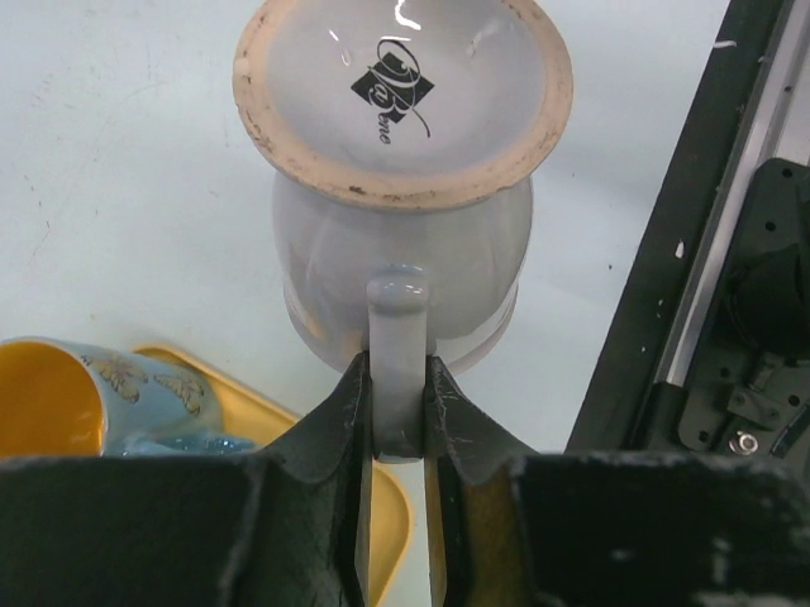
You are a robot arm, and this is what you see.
### What's the distance from my viewpoint to the handle seen at (398, 294)?
Roughly 4.4 inches

### Set the gripper width for the handle seen at (398, 294): how wide is it?
Roughly 0.5 inches

### How far from the camera would you say the mug seen at (74, 398) is?
Roughly 10.8 inches

